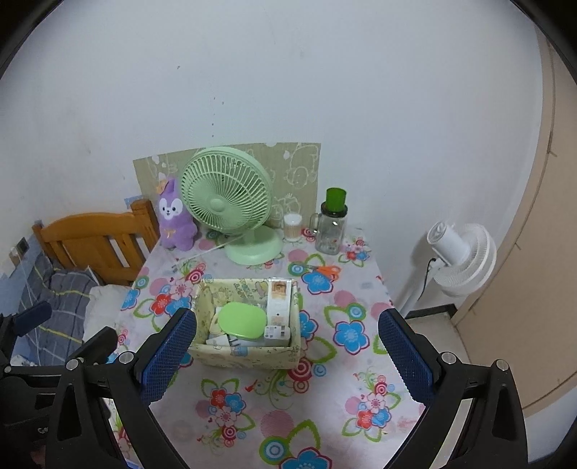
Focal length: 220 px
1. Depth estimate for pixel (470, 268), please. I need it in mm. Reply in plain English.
From where the picture was taken, pixel (470, 268) is about 547 millimeters away.
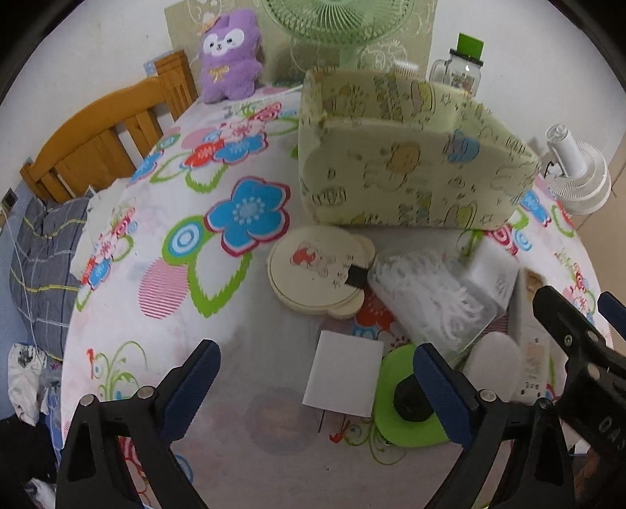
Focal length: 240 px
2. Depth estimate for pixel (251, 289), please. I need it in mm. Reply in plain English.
From where the picture was taken, pixel (251, 289) is about 176 millimeters away.
